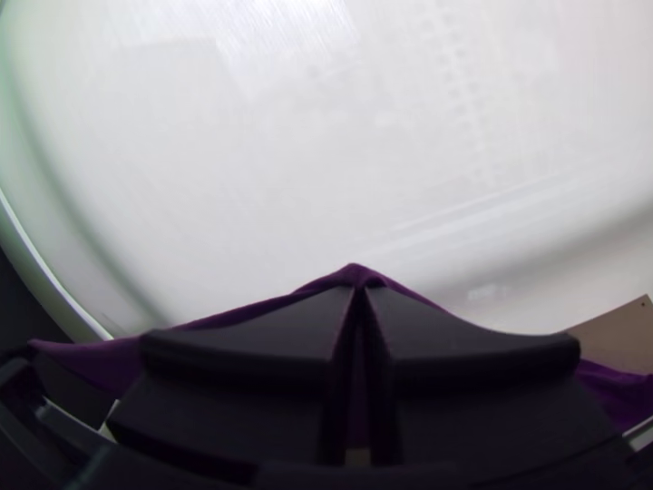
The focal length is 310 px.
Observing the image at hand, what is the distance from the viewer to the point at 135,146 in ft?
1.478

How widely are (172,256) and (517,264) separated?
2.188 ft

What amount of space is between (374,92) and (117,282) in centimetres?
79.8

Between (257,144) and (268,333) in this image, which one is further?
(257,144)

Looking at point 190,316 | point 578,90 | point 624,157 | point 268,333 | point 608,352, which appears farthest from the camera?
point 190,316

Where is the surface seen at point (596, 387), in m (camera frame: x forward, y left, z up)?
(0.282, -0.368, -0.222)

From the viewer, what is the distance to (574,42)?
0.771 ft

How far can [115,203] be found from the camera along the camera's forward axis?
0.544 meters

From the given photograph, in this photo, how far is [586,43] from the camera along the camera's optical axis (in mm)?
229

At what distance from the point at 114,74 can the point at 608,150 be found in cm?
80.0

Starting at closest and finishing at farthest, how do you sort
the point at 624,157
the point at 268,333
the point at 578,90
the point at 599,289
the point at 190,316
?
the point at 268,333 < the point at 578,90 < the point at 624,157 < the point at 599,289 < the point at 190,316

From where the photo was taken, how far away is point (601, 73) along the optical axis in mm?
246

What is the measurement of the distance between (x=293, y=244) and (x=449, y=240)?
253 mm

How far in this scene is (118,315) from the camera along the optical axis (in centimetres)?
83.6

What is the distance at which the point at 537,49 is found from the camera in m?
0.260

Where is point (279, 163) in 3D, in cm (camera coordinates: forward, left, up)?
(42.9, 6.8, 11.4)

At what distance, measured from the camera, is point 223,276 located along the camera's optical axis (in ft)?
1.990

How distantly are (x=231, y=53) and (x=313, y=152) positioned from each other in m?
0.178

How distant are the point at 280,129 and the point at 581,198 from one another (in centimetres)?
47.6

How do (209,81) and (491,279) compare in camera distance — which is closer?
(209,81)

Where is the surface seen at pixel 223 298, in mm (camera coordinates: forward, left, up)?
(654, 226, -121)

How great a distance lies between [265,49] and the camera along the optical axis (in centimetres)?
32.9

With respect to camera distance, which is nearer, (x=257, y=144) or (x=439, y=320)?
(x=439, y=320)
